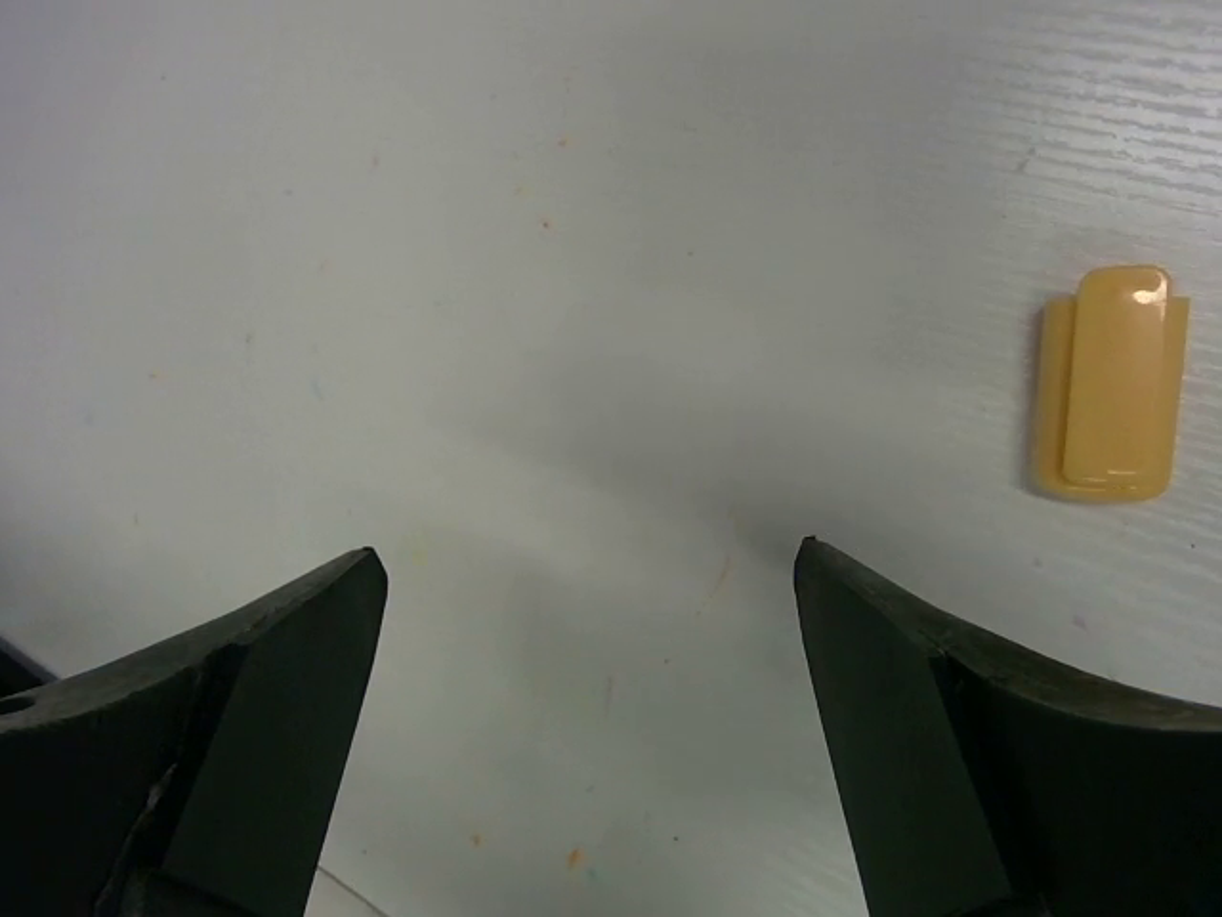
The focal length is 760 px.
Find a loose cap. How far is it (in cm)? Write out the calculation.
Location: (1108, 383)
Edges: (1099, 502), (1118, 266)
Size in pixels = √((1118 − 1099)² + (502 − 266)²) = 237 px
Actual size ≈ 4.6 cm
Depth = focal length × actual size / size in pixels = 760 × 4.6 / 237 = 14.8 cm
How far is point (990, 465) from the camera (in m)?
0.167
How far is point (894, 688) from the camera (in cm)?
9.8
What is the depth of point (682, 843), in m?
0.215
